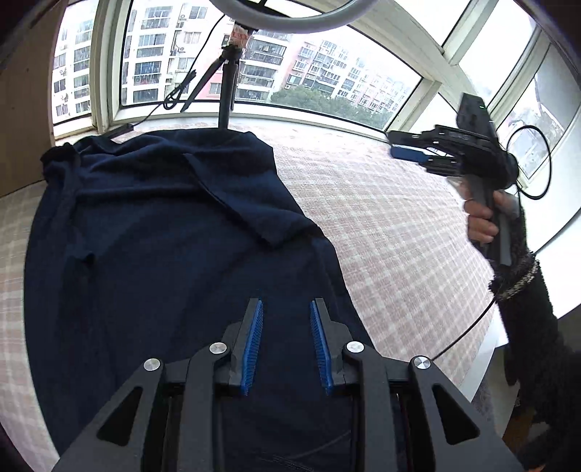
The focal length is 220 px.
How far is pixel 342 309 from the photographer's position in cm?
26.2

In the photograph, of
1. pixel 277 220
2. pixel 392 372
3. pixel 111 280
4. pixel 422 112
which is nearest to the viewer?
pixel 392 372

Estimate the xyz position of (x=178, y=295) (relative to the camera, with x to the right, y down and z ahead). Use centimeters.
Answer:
(-11.0, 5.0, 20.3)

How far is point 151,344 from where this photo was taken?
0.544 feet

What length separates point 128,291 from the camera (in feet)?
0.60

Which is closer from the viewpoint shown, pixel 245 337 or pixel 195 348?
pixel 245 337

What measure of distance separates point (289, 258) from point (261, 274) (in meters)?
0.04

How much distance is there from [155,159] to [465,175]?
405 mm

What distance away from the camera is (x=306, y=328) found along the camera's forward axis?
0.762 ft

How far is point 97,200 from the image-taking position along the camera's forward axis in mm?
209

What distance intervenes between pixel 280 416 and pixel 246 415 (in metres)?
0.03

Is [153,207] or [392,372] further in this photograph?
[153,207]

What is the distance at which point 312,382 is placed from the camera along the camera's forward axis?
201 mm

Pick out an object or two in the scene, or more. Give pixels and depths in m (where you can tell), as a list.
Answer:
- navy garment [153, 254]: 0.214 m
- black tripod [227, 94]
- dark fuzzy sleeve [527, 301]
- pink-and-white checked tabletop [392, 232]

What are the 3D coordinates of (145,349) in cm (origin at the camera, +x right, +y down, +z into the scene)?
(-13.3, 9.7, 16.1)

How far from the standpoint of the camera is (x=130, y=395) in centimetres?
4.5

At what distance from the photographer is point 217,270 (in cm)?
23.4

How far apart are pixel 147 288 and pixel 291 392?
17.9cm
